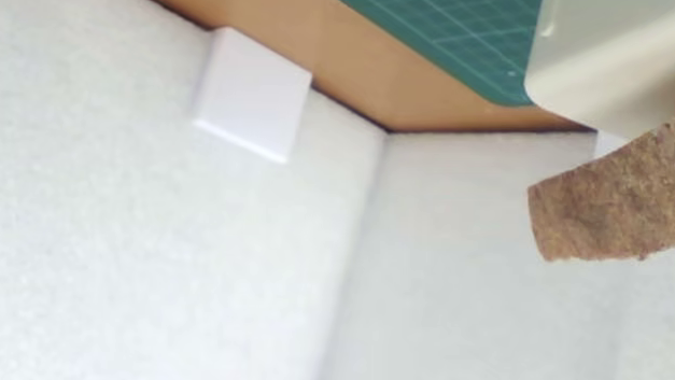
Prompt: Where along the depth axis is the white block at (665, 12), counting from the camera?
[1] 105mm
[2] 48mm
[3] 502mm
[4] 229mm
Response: 4

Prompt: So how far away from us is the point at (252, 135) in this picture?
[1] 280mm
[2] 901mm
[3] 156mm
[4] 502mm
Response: 4

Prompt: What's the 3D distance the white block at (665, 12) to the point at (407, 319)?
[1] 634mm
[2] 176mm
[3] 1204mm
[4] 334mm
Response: 4

